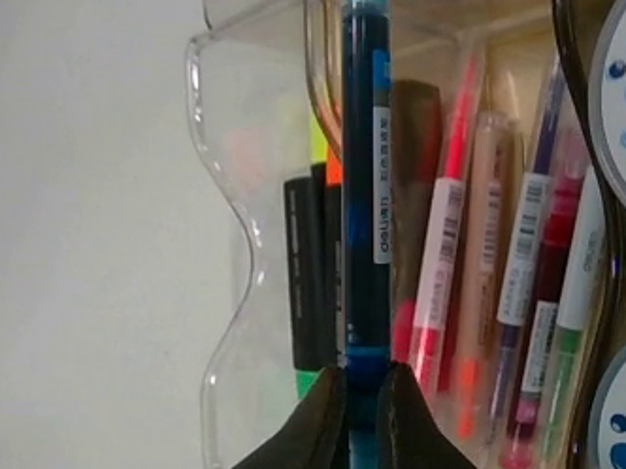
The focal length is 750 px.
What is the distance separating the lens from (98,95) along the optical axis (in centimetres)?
49.0

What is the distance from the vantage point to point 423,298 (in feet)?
0.759

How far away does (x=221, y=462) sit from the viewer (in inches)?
15.09

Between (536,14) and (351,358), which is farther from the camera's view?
(536,14)

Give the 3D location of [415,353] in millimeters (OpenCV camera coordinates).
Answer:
(32, 37, 229)

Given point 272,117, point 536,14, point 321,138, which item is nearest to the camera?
point 536,14

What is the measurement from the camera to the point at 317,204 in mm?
279

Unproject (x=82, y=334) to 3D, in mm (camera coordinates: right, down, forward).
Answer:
(-153, 67, 514)

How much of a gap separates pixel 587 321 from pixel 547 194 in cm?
4.0

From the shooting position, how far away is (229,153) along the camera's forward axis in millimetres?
376

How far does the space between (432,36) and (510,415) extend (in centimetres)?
12.8

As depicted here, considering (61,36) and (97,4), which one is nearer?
(97,4)

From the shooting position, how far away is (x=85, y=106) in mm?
505

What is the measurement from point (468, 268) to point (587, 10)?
0.321 ft

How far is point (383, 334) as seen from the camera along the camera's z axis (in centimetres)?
13.8

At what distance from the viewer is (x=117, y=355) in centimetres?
47.4

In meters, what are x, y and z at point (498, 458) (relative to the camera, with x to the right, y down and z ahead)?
(0.061, 0.074, 0.235)

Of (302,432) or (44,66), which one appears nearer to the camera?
(302,432)

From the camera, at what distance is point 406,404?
0.378 ft

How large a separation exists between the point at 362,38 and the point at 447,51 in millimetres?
120

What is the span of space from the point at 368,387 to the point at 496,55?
154 millimetres

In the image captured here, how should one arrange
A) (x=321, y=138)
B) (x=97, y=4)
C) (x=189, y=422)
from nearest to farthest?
(x=321, y=138) → (x=189, y=422) → (x=97, y=4)

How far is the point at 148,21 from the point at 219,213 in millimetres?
131
